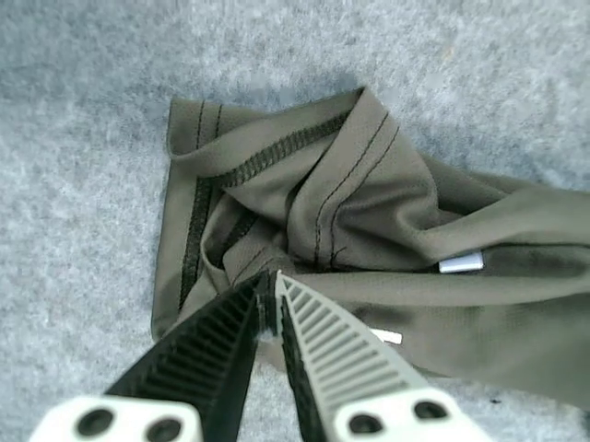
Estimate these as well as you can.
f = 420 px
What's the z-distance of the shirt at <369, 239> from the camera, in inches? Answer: 6.3
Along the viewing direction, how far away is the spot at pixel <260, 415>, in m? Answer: 0.203
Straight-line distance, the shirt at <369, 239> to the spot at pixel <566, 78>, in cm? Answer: 9.7
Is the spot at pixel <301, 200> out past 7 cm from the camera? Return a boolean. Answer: True
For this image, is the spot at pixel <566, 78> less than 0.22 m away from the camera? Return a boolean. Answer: True
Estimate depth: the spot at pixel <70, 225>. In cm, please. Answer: 17.1
